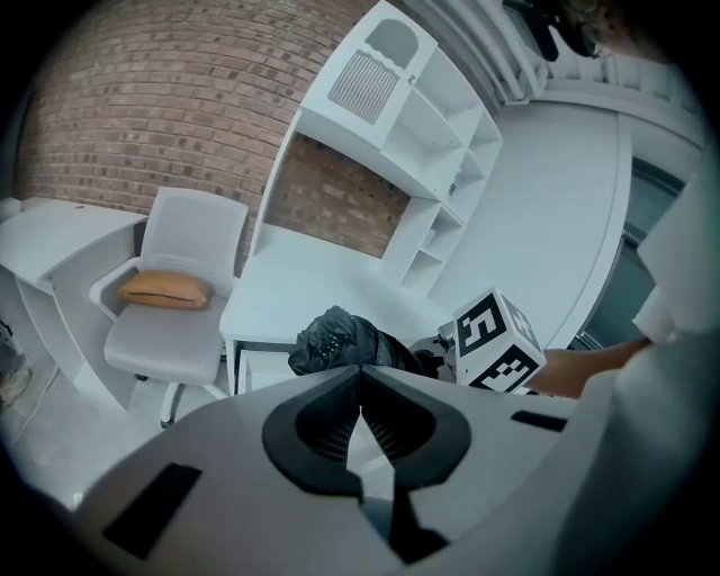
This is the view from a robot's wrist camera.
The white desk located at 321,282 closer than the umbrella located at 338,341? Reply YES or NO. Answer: NO
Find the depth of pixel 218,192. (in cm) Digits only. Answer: 57.6
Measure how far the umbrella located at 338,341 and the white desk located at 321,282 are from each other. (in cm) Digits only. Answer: 44.3
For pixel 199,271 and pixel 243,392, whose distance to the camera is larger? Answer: pixel 199,271
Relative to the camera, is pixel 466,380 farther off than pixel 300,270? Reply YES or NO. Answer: NO
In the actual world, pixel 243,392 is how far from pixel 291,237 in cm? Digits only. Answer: 65.4
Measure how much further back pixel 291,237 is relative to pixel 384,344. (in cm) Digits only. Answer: 59.0
